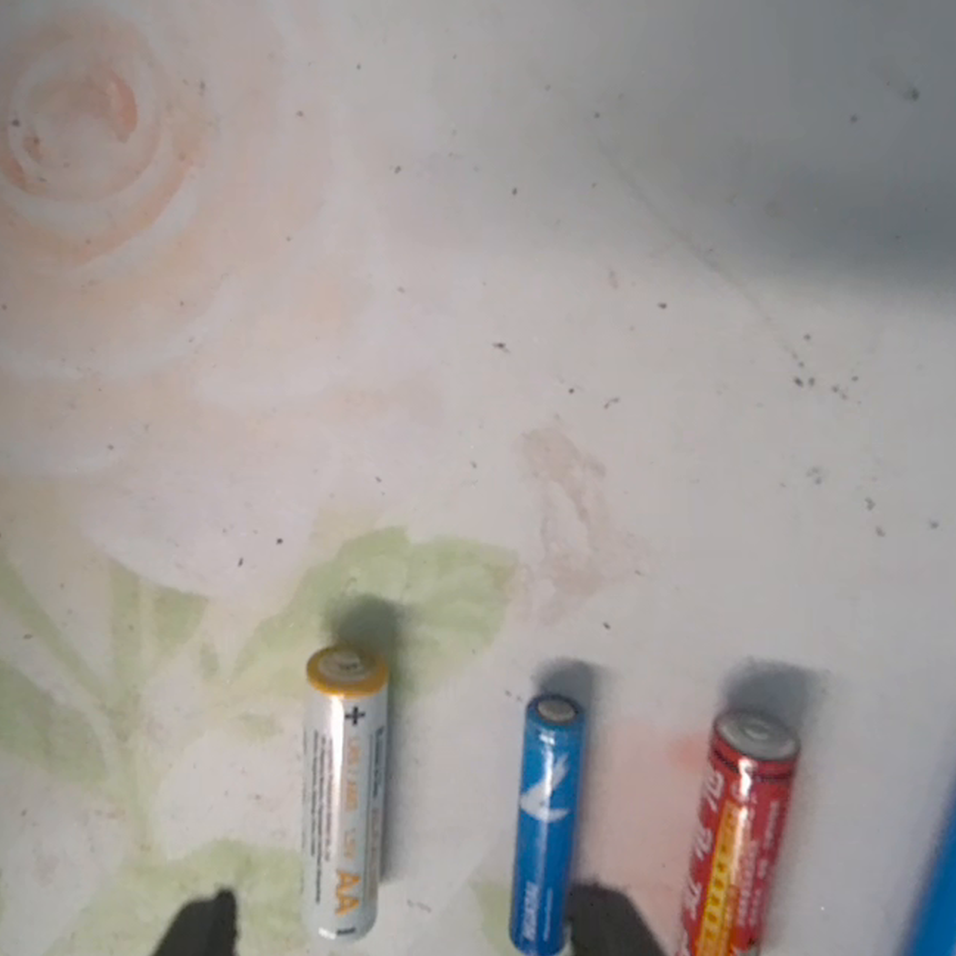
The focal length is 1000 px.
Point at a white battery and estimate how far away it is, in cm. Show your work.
Position in the image: (350, 695)
Endpoints: (340, 940), (348, 645)
Size in the image = sqrt((348 - 340)**2 + (940 - 645)**2) = 295 px
Physical size ~ 5.1 cm
Distance = focal length * physical size / size in the image = 1000 * 5.1 / 295 = 17.3 cm
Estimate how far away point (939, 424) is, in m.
0.15
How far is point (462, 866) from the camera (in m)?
0.18
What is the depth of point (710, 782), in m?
0.16
